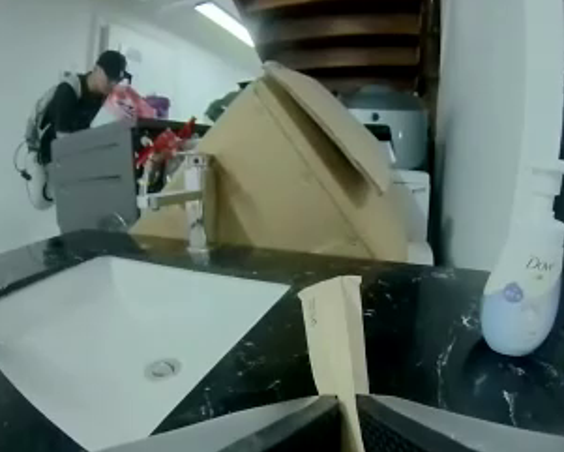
Q: Which has the lower depth value, the bottle at (525,287) or the spot at pixel (396,30)?
A: the bottle at (525,287)
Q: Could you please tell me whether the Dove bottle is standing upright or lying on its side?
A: The Dove bottle is standing upright.
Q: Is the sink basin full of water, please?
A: No, the sink basin has no visible water filling it.
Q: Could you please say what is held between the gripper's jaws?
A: A flat, light tan paper-like packet
